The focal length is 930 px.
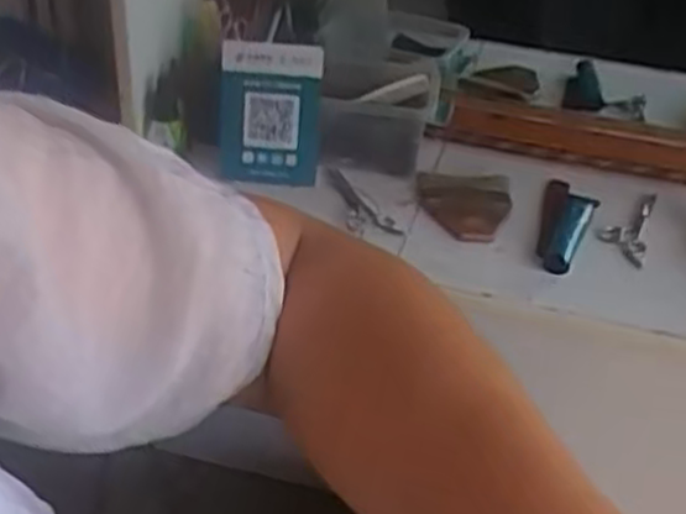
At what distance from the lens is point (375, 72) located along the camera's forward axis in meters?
1.232

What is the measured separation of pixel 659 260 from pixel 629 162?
0.176 m

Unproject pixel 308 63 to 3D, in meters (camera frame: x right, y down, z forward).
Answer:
(-0.041, -0.229, 1.103)

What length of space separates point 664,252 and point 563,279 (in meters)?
0.155

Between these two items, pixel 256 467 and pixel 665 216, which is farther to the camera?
pixel 256 467

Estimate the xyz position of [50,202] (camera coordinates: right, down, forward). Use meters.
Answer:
(-0.081, -0.015, 0.257)

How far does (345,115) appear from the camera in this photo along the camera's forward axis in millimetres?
1116

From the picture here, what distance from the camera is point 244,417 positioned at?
151.8cm

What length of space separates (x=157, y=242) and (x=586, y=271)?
82.1cm

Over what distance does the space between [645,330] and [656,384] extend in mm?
91

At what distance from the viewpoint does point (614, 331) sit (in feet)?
3.227

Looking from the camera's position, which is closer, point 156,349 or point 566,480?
point 566,480

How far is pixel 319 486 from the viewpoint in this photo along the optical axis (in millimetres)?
1644

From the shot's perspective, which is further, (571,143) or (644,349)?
(571,143)

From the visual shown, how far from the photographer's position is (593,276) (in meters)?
1.033

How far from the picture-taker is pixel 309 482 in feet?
5.295

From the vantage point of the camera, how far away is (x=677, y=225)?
114.9 centimetres

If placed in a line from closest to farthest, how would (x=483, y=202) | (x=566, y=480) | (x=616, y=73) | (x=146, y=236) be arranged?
(x=566, y=480) → (x=146, y=236) → (x=483, y=202) → (x=616, y=73)

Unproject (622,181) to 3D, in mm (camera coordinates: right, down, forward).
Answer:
(360, -98, 1195)

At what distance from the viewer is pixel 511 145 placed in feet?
4.047

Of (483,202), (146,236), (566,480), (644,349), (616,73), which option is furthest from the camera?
(616,73)

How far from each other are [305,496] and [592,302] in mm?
777

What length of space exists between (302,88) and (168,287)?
837mm
